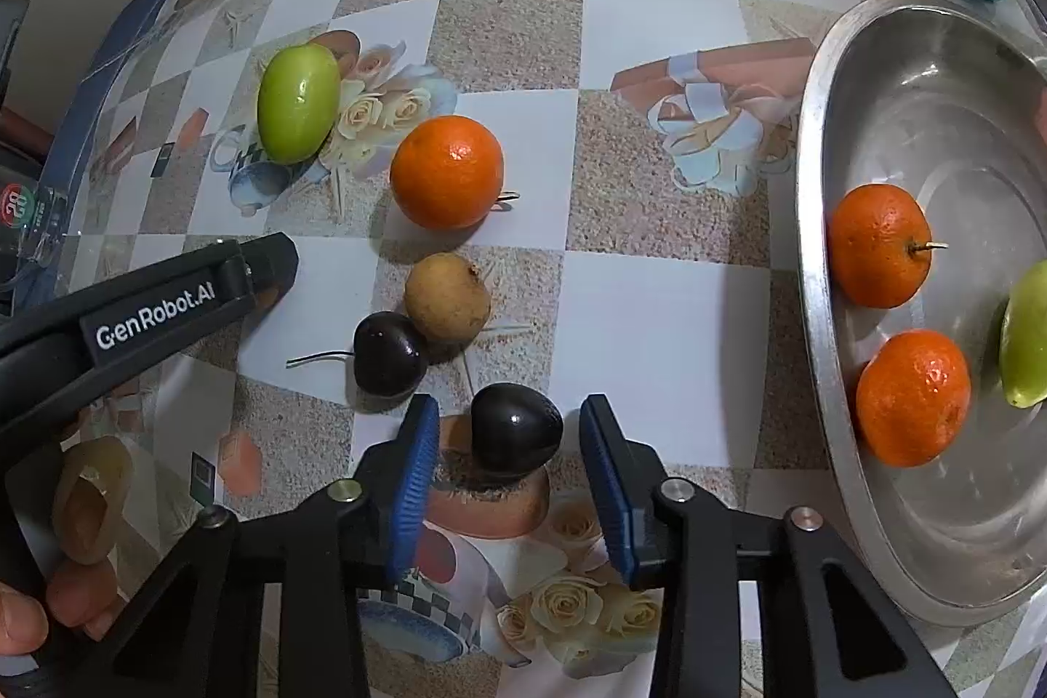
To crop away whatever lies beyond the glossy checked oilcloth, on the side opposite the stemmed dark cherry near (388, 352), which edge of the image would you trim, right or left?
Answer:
right
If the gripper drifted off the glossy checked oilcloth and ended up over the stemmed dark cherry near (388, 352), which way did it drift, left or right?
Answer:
left
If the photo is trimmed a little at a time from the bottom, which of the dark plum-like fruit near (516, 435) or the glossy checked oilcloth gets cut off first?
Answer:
the dark plum-like fruit
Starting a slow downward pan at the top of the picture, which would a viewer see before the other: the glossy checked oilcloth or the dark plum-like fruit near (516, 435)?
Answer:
the glossy checked oilcloth
